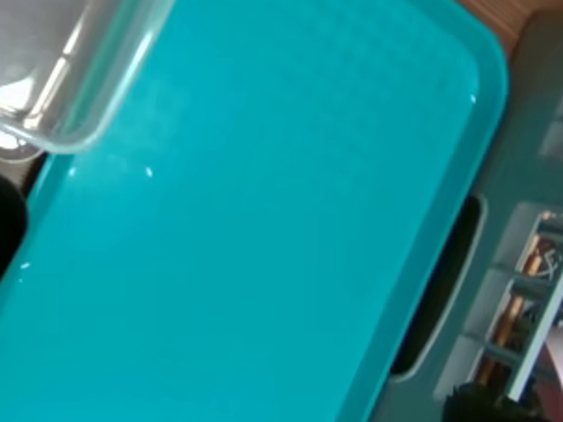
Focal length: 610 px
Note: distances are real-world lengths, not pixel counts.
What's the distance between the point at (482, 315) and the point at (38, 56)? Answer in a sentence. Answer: In the real scene, the point at (482, 315) and the point at (38, 56) are separated by 347 mm, point to point.
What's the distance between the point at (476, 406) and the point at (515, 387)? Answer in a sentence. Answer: In the real scene, the point at (476, 406) and the point at (515, 387) are separated by 360 mm, point to point.
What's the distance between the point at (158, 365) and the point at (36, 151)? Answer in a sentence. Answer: In the real scene, the point at (158, 365) and the point at (36, 151) are separated by 162 mm, point to point.
